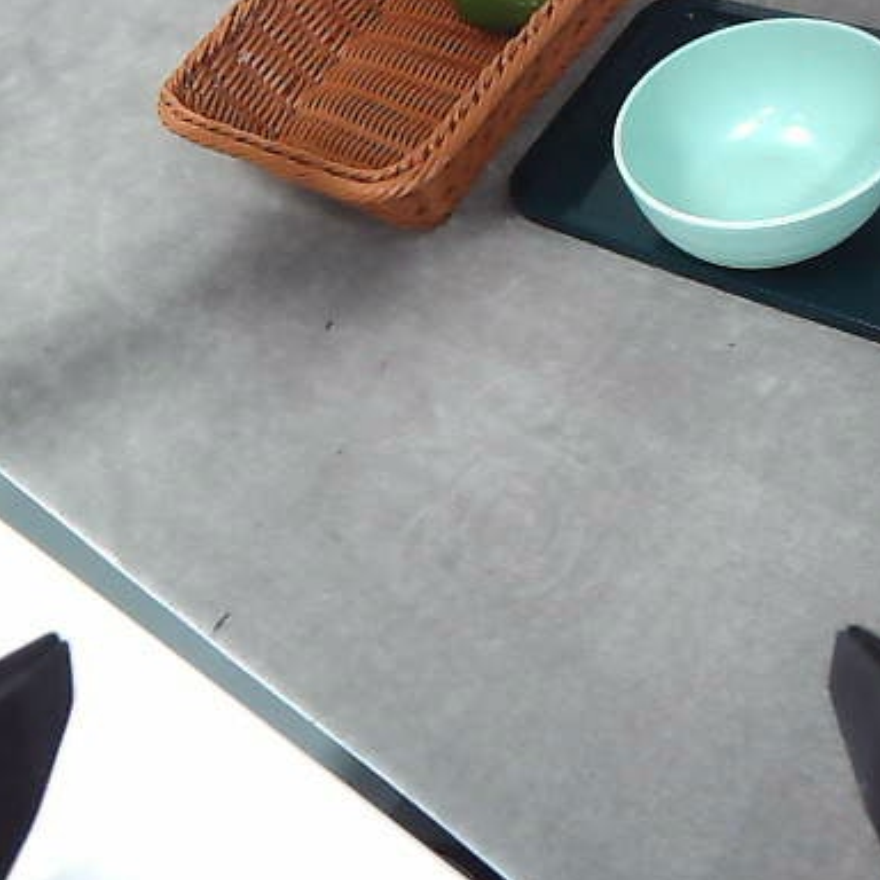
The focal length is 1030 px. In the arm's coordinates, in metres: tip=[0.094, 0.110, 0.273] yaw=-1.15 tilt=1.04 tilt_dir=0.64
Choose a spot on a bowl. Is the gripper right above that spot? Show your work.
Bowl: pixel (766, 136)
Where the gripper would land: below the picture
Gap right in the picture ≈ 0.071 m
Gap up in the picture ≈ 0.339 m
Picture right, in the arm's axes = (cos(yaw), sin(yaw)) = (cos(-1.15), sin(-1.15)) = (0.408, -0.913)
Picture up, in the arm's axes = (-sin(yaw), cos(yaw)) = (0.913, 0.408)
Move = gap right · picture right + gap up · picture up = 0.071 · (0.408, -0.913) + 0.339 · (0.913, 0.408) = (0.338, 0.073) m
Goal = tip + move = (0.094, 0.110) + (0.338, 0.073) = (0.432, 0.183) m
Distance to move = √(0.338² + 0.073²) = 0.346 m
Lined up (within 0.02 m)? 0.346 ≥ 0.02, so no
